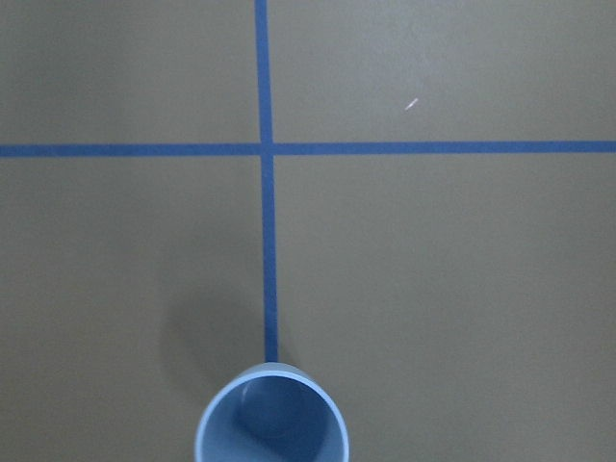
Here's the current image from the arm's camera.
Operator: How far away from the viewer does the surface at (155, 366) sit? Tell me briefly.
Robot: Estimated at 30.8 centimetres.
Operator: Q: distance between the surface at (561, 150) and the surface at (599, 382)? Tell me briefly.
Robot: Best guess: 17.3 centimetres.
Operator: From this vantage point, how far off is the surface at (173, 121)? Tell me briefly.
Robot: The surface at (173, 121) sits about 32.5 centimetres away.
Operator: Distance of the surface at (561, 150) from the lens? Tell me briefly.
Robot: 33.8 centimetres, roughly.
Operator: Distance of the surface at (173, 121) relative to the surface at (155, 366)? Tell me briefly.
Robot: My estimate is 17.4 centimetres.
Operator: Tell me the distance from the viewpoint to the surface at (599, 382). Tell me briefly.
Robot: It's 32.4 centimetres away.
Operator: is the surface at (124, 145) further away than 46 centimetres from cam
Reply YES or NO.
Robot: NO
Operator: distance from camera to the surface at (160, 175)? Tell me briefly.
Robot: The depth is 32.1 centimetres.
